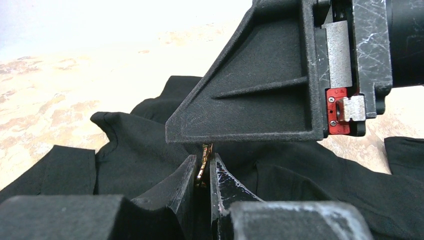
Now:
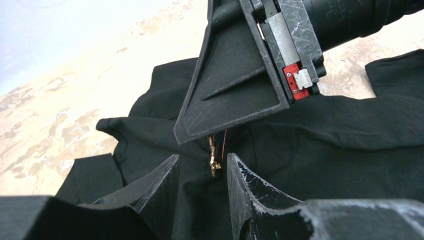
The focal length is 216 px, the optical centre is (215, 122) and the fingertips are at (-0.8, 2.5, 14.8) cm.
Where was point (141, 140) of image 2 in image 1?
[131, 142]
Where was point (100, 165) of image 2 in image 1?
[78, 159]
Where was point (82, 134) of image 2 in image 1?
[72, 121]
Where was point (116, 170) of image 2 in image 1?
[93, 170]
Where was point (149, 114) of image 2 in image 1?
[151, 118]
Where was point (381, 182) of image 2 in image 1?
out of view
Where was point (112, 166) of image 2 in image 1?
[91, 164]
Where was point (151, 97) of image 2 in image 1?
[158, 103]
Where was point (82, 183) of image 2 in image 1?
[50, 174]
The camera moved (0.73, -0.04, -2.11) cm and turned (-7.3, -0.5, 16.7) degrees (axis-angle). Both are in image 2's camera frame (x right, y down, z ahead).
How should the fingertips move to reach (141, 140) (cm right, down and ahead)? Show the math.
Same point in image 1: (131, 142)
Lens distortion: small
Without the rotation = (131, 142) rotated by (7.3, 0.5, -16.7) degrees = (139, 137)
Shift in y = 137 - 140 = -3 px, too small to triangulate
Depth by eye ~ 24.7 cm
Right of the camera = (x - centre x) * depth / focal length = (141 - 215) * 24.7 / 216 = -8.5 cm
Down from the camera = (y - centre y) * depth / focal length = (140 - 122) * 24.7 / 216 = 2.1 cm
From the fingertips = (right, down, depth) - fingertips = (-8.5, 2.1, 24.7) - (-0.8, 2.5, 14.8) = (-7.7, -0.4, 9.9) cm
If I closed now, would that point be between the fingertips? no
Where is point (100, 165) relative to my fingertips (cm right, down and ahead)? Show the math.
Same point in image 1: (78, 159)
Lens distortion: small
Without the rotation = (78, 159) rotated by (7.3, 0.5, -16.7) degrees = (96, 168)
Shift in x = 96 - 100 = -4 px, too small to triangulate
Depth by eye ~ 24.1 cm
Right of the camera = (x - centre x) * depth / focal length = (100 - 215) * 24.1 / 216 = -12.8 cm
Down from the camera = (y - centre y) * depth / focal length = (165 - 122) * 24.1 / 216 = 4.8 cm
From the fingertips = (right, down, depth) - fingertips = (-12.8, 4.8, 24.1) - (-0.8, 2.5, 14.8) = (-12.0, 2.3, 9.3) cm
If I closed now, would that point be between the fingertips? no
